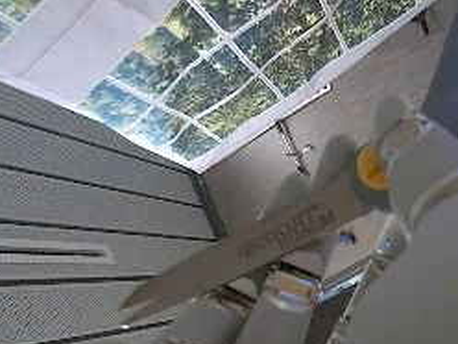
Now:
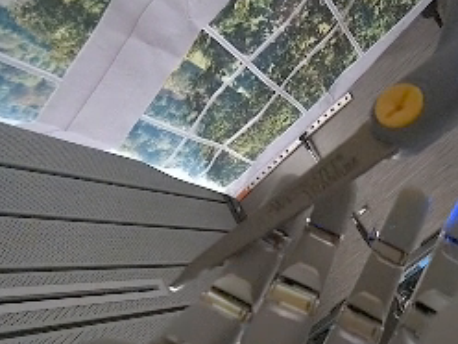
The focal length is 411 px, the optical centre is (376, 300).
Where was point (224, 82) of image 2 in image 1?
[201, 55]
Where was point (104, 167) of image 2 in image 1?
[60, 121]
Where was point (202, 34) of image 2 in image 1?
[182, 3]
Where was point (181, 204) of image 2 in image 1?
[140, 169]
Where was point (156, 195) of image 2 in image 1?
[114, 155]
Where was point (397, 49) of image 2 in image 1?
[383, 48]
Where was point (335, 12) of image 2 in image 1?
[324, 4]
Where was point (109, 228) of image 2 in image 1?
[57, 183]
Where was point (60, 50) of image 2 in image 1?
out of view
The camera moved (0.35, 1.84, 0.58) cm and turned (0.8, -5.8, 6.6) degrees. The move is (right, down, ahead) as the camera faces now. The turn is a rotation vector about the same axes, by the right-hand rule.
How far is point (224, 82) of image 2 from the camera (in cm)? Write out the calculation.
In image 1: (201, 55)
Lens distortion: small, but non-square pixels can throw off triangulation
Depth by eye ≈ 85.6 cm
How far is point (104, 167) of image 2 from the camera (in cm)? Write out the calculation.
In image 1: (60, 121)
Lens distortion: small, but non-square pixels can throw off triangulation
Depth by eye ≈ 174.1 cm
